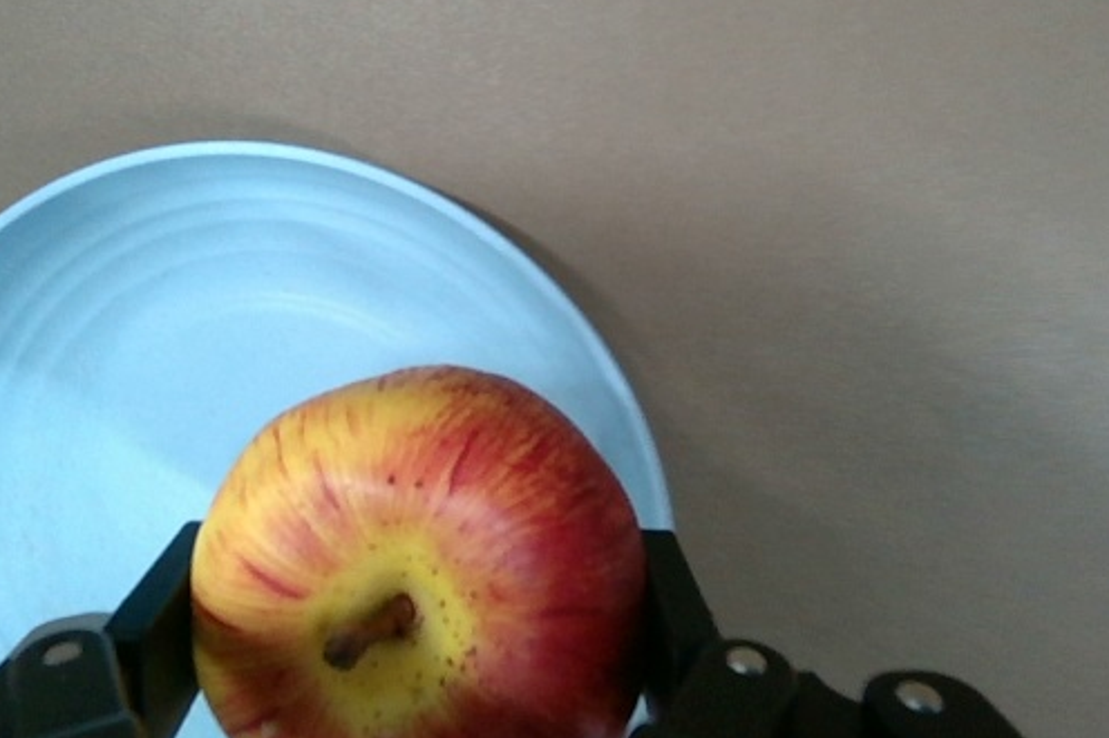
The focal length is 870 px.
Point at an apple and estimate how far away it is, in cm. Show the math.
Position in the image: (421, 584)
Endpoints: (191, 580), (645, 580)
Size in the image = 645 - 191 = 454 px
Actual size ≈ 6.6 cm
Depth = focal length × actual size / size in the image = 870 × 6.6 / 454 = 12.6 cm
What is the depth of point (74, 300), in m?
0.22
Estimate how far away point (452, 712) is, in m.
0.11
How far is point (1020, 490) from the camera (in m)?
0.21
